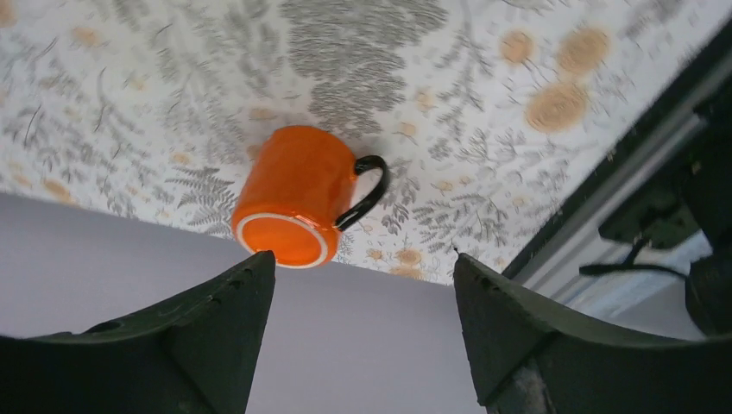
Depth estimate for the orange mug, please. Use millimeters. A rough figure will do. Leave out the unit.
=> 259
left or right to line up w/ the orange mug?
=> left
